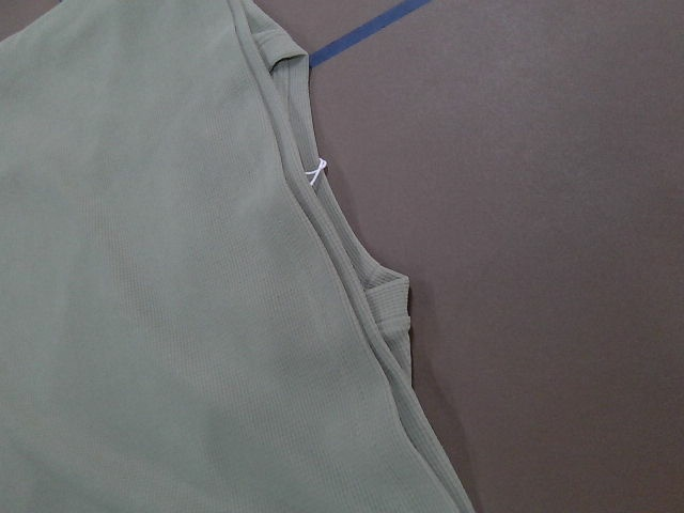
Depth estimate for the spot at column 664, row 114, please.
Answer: 227mm
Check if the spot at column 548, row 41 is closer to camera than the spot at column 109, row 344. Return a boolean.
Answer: True
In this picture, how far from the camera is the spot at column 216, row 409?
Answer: 272mm
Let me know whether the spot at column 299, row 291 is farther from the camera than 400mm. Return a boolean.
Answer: False
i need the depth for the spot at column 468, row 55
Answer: 272mm
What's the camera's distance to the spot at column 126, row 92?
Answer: 368mm
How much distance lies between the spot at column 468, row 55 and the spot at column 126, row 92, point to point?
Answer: 250mm
